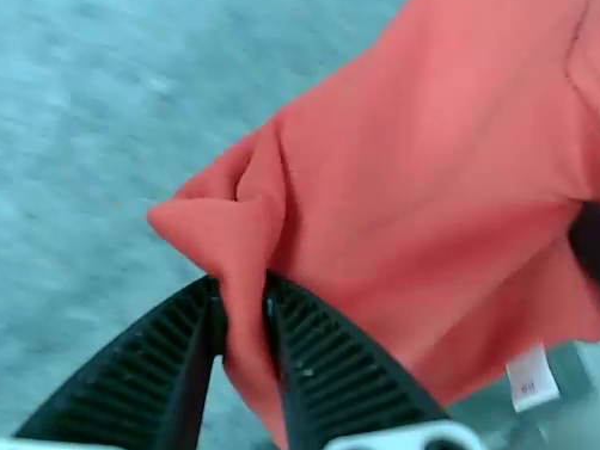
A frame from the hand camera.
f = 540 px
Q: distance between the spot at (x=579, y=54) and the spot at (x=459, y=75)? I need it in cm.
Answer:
Estimated: 4 centimetres.
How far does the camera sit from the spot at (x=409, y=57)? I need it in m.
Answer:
Roughly 0.16 metres from the viewpoint.
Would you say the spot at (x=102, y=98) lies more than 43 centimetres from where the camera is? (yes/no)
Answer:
no
